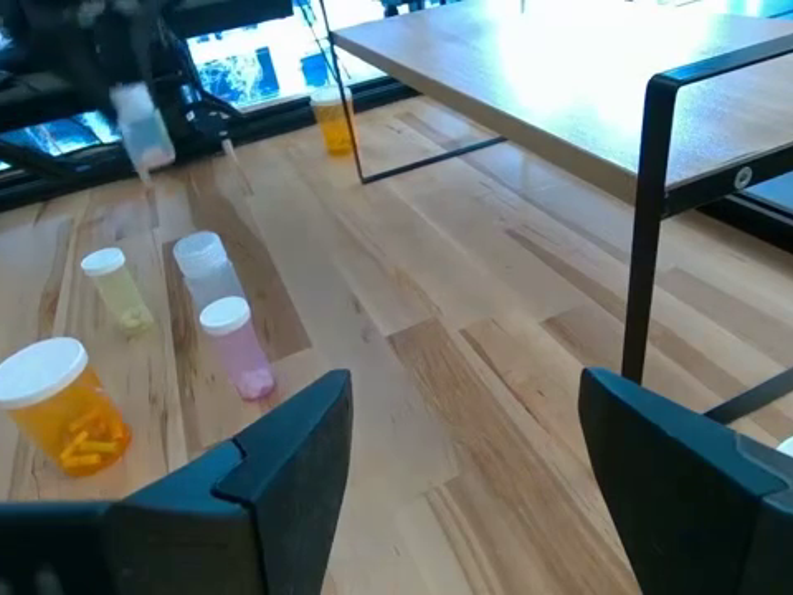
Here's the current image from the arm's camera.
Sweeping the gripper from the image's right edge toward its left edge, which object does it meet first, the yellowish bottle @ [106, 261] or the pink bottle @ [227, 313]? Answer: The pink bottle.
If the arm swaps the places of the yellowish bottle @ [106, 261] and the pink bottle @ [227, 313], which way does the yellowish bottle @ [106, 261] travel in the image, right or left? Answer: Right.
